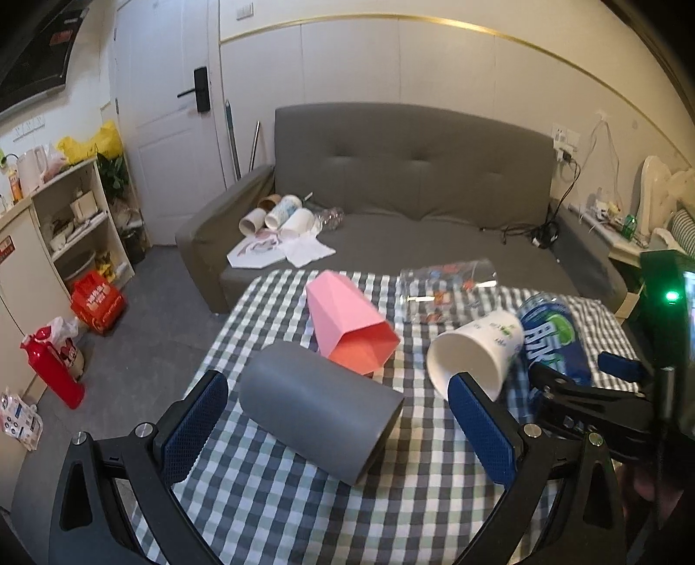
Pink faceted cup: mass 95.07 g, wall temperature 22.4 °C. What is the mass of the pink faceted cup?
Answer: 95.07 g
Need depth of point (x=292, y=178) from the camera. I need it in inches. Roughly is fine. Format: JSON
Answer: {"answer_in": 40}
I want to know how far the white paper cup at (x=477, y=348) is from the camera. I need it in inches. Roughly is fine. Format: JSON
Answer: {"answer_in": 7}
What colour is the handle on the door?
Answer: Black
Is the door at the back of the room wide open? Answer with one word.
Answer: No
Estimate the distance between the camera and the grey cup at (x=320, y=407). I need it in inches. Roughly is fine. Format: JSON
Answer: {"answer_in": 6}
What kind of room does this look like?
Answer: It looks like a living room with a sofa against the wall.
